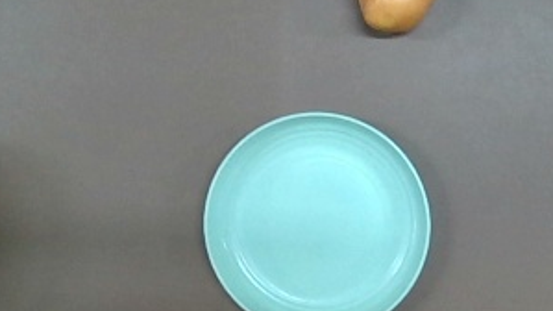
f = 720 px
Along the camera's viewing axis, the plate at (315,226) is 25 in out.
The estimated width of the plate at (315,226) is 8 in.
